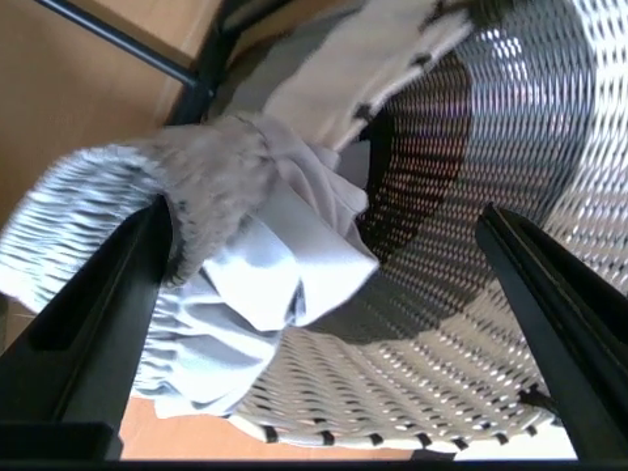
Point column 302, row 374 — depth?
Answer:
~0.301m
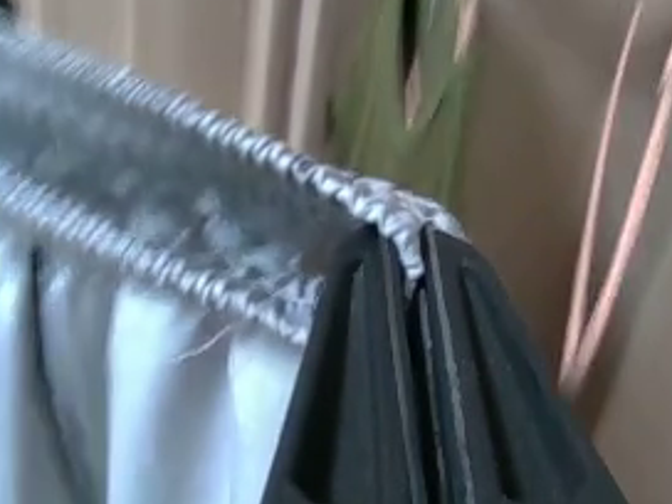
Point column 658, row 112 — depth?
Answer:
~0.577m
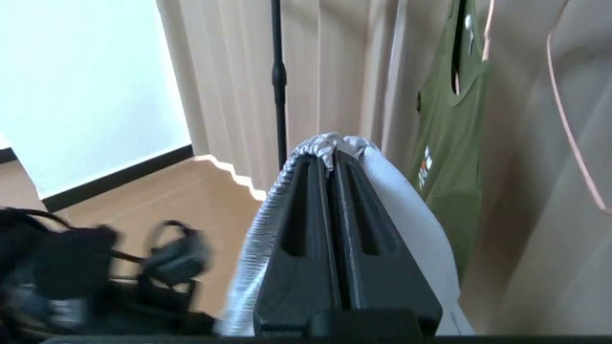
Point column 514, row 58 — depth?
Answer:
~0.517m
